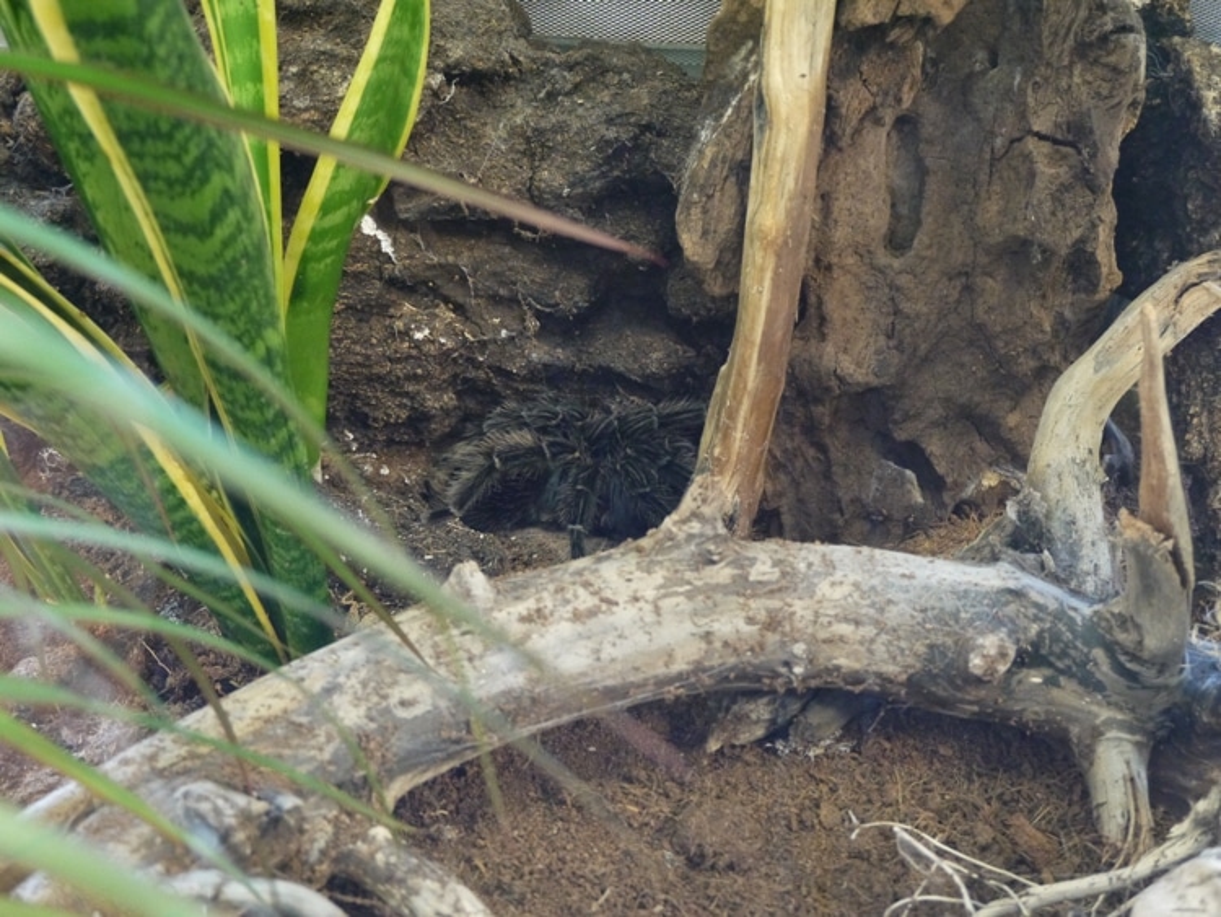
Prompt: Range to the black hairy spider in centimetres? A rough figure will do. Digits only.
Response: 69

